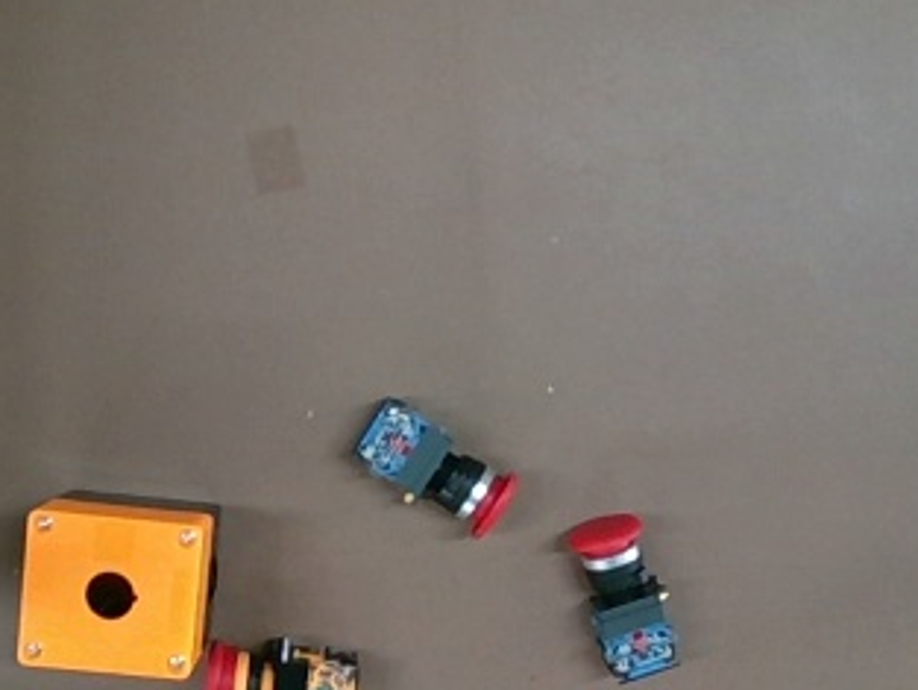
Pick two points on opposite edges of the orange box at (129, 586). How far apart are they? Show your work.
Actual size ≈ 8.3 cm
Edge pixels: (25, 577), (212, 594)
Size in the image = √((212 − 25)² + (594 − 577)²) = 188 px
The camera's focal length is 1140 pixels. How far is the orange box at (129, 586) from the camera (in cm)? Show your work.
Distance = focal length × actual size / size in the image = 1140 × 8.3 / 188 = 50.3 cm
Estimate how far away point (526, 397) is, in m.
0.576
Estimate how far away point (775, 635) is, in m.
0.596
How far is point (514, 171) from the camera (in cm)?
56.5
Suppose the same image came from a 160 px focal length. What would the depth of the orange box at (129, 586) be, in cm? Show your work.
Distance = focal length × actual size / size in the image = 160 × 8.3 / 188 = 7.1 cm
